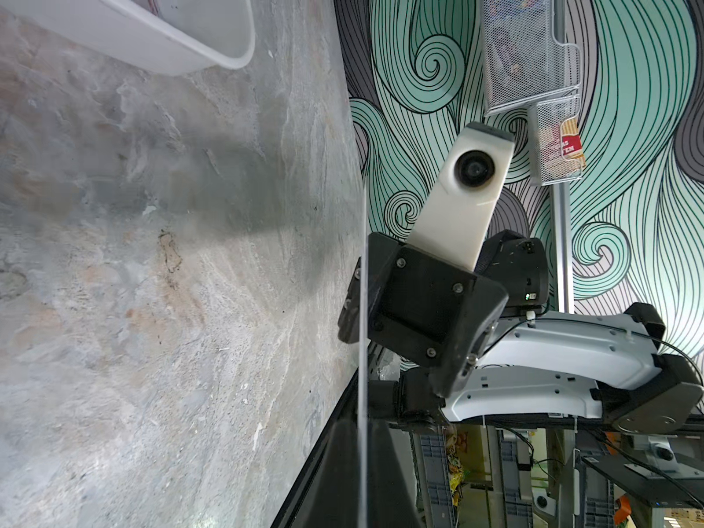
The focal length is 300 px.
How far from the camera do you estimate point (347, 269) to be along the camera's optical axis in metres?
0.546

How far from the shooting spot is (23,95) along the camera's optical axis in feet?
0.509

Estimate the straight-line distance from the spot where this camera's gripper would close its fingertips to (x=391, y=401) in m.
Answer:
0.439

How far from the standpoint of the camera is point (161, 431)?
0.198 meters

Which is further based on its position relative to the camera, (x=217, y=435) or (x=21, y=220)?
(x=217, y=435)

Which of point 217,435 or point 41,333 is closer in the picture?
point 41,333

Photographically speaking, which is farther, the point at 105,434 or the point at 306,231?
the point at 306,231

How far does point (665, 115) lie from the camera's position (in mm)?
548

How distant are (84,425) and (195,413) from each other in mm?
72

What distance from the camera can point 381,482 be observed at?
6.7 cm

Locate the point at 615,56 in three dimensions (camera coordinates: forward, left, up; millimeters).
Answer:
(547, -495, 365)

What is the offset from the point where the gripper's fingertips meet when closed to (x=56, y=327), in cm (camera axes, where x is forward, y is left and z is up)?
(6.1, 15.4, 2.2)

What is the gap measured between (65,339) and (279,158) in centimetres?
27.4

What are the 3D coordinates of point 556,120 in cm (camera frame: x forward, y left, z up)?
(55.0, -38.6, 25.3)

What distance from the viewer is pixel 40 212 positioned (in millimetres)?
155

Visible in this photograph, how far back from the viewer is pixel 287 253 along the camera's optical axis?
36.4cm

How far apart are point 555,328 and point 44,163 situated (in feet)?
1.401

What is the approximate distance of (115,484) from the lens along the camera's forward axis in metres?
0.170

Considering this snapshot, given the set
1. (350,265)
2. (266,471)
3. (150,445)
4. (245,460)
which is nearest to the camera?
(150,445)

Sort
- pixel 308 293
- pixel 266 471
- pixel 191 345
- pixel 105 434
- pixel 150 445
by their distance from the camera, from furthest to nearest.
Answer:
pixel 308 293 > pixel 266 471 > pixel 191 345 > pixel 150 445 > pixel 105 434

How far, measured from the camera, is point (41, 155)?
15.8 centimetres

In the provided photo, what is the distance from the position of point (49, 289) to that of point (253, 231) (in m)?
0.169

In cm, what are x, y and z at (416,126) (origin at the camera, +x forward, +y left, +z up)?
(70.5, -15.3, 30.6)

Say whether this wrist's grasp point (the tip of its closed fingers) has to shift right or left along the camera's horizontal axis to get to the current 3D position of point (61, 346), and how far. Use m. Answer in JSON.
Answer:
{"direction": "left", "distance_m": 0.153}

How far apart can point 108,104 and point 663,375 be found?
20.71 inches

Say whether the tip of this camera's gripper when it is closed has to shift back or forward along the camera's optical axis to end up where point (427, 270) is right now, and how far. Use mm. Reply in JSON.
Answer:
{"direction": "forward", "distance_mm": 102}

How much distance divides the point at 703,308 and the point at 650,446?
317mm
